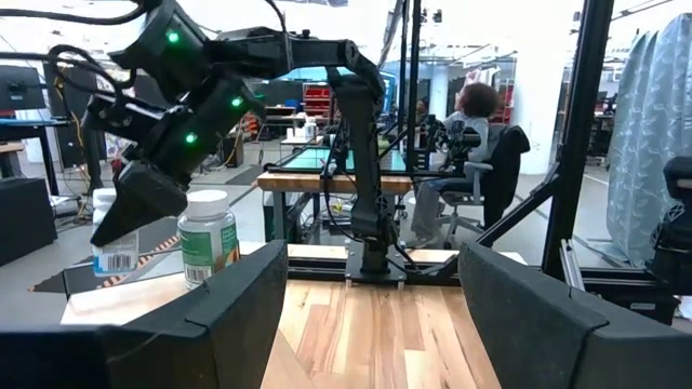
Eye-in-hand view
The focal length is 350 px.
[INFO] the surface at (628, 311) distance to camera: 6.4 centimeters
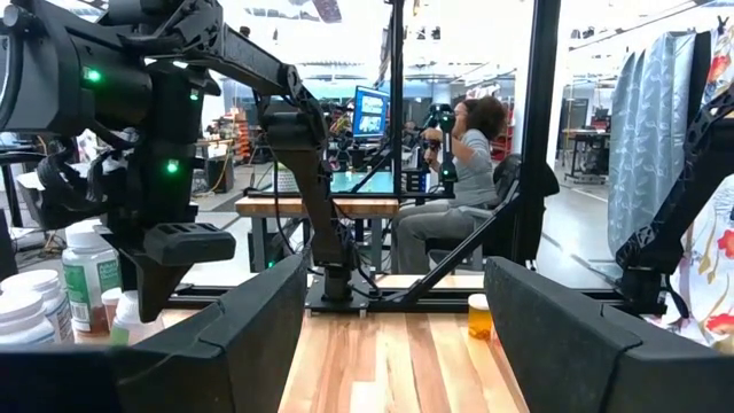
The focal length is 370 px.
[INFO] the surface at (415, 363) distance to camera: 58.1 centimeters
